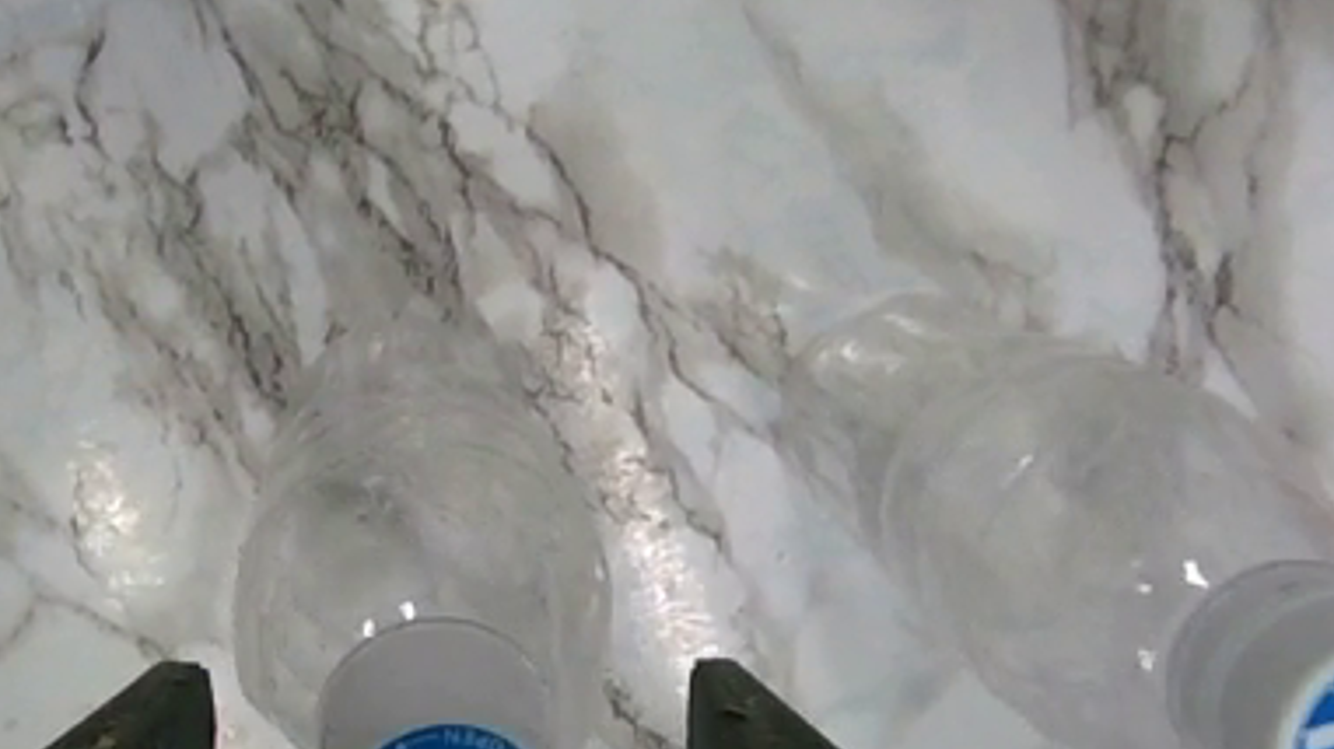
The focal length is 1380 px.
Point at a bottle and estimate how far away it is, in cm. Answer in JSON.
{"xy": [1111, 544], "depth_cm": 20.8}
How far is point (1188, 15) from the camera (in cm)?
35.0
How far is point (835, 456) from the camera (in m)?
0.360
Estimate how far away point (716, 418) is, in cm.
37.1
